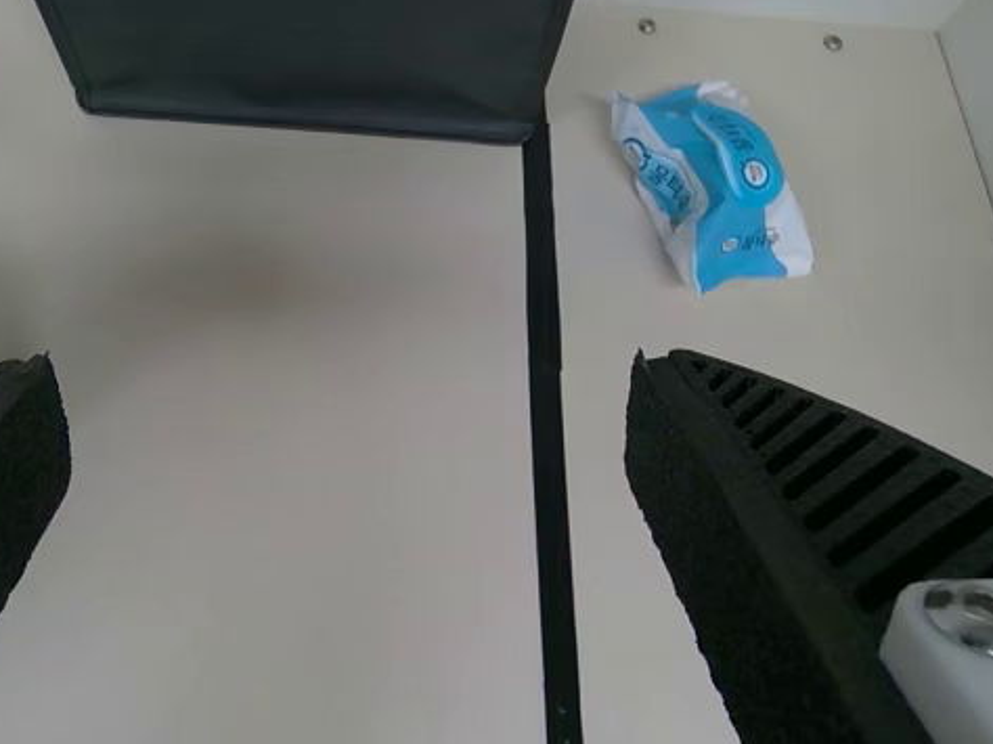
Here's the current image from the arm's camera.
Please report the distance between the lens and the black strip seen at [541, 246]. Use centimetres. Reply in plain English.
In camera coordinates, the black strip seen at [541, 246] has a depth of 50.6 centimetres.
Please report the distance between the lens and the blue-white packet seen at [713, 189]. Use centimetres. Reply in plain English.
In camera coordinates, the blue-white packet seen at [713, 189] has a depth of 46.4 centimetres.
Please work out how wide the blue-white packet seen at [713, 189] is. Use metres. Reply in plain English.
In reality, the blue-white packet seen at [713, 189] is 0.081 metres wide.
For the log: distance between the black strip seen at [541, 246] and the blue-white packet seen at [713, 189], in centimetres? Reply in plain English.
From the black strip seen at [541, 246] to the blue-white packet seen at [713, 189] it is 10.4 centimetres.
